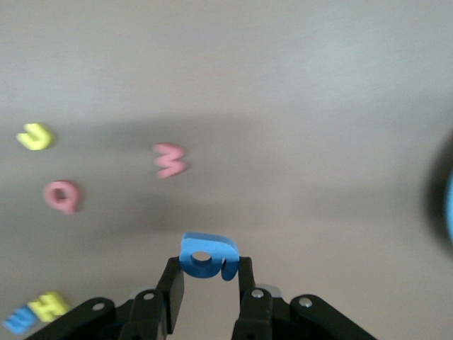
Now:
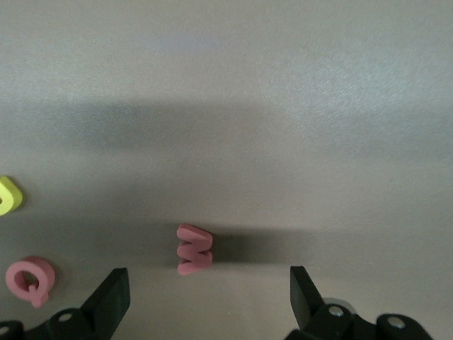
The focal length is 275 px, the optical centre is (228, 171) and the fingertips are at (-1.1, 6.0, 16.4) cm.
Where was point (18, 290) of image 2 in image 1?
[53, 201]
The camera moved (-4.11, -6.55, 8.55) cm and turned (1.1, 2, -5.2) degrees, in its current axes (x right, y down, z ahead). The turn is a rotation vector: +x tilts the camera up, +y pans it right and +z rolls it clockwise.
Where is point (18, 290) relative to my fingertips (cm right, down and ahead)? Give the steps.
In image 1: (53, 201)
Lens distortion: small
With the camera's turn undone = (53, 201) rotated by (-1.1, -2, 5.2) degrees = (37, 190)
Parallax in y = 190 - 290 = -100 px
Pixels from centre = 190 - 171 = 19 px
Depth = (focal length * move down - pixels from centre * move ahead) / parallax = (275 * (-6.55) - 19 * 8.55) / (-100) = (-1801.25 - 162.45) / (-100) = -1963.7 / (-100) = 19.6 cm
Right of the camera ≈ -15.1 cm
Down from the camera ≈ 8.6 cm
From the fingertips = (right, down, depth) - fingertips = (-15.1, 8.6, 19.6) - (-1.1, 6.0, 16.4) = (-14.0, 2.6, 3.2) cm
Between the fingers? no
